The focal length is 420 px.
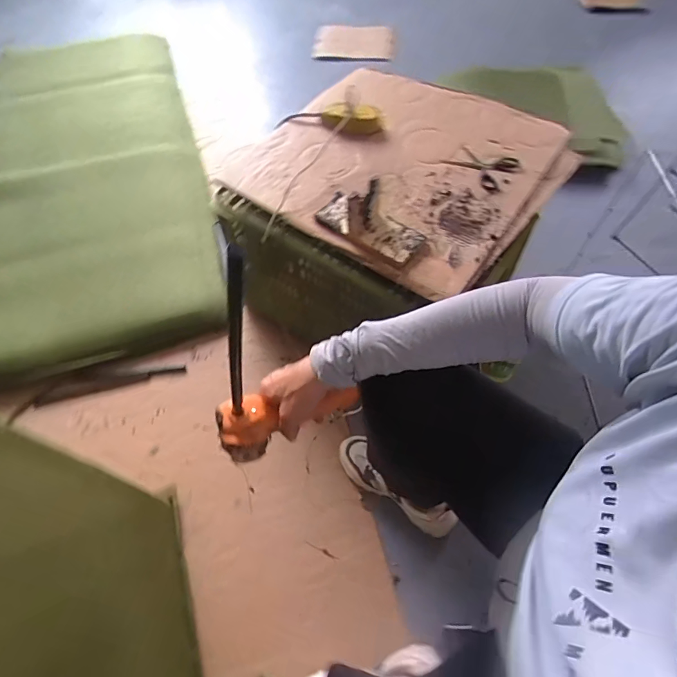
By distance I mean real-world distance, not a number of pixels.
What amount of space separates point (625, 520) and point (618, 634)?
6.6 centimetres

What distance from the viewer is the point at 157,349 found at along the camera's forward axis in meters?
1.047

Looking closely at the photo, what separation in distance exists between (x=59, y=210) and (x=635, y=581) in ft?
5.030

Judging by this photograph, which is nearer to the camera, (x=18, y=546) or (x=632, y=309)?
(x=632, y=309)

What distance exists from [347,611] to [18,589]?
517 mm

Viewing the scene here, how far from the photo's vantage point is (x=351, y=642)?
72.2 cm

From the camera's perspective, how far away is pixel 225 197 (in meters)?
0.884

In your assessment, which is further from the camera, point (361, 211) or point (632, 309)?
point (361, 211)

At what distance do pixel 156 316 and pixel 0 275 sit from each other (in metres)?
0.444

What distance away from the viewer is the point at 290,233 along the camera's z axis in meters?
0.787

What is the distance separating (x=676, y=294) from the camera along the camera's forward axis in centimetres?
27.1

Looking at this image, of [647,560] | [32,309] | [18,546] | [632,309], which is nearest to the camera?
[647,560]

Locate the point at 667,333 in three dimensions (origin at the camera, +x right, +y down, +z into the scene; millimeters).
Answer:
(205, -3, 262)

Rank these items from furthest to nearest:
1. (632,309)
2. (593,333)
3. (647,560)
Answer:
1. (593,333)
2. (632,309)
3. (647,560)

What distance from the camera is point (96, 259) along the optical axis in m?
1.103

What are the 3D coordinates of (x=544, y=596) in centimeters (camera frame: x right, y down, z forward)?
(15.5, 19.4, 31.5)

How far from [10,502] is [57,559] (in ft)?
0.386

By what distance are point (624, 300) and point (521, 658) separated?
26.9 centimetres

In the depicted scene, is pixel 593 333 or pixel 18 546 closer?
pixel 593 333

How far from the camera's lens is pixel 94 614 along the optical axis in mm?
643

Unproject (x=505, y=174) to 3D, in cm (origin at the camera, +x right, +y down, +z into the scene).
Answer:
(32.7, -32.0, 82.0)

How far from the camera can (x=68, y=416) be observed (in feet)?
3.064

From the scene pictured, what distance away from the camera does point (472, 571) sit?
76.1 centimetres
